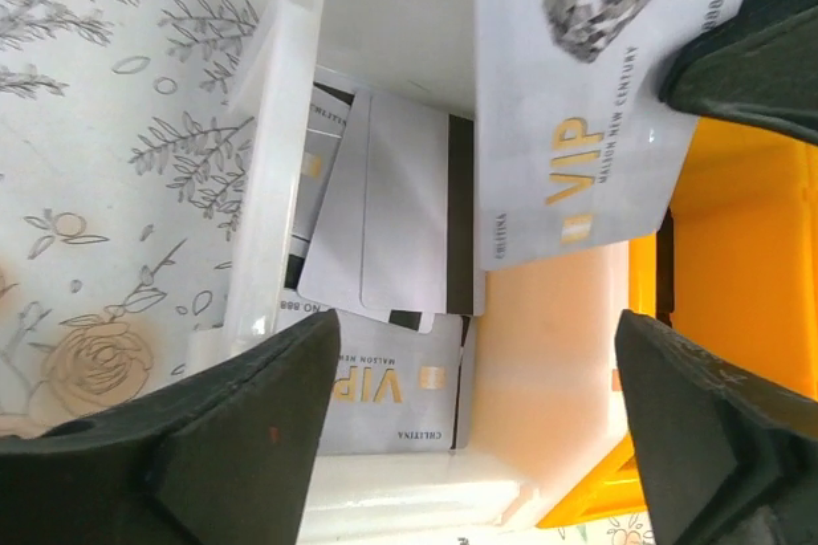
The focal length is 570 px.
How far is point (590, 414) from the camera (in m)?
0.185
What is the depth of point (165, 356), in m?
0.181
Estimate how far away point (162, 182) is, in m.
0.187
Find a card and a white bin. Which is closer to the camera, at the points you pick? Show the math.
Card: pixel (420, 276), depth: about 22.5 cm
White bin: pixel (370, 13), depth: about 18.5 cm
Comparison: 18.5 < 22.5
Closer: white bin
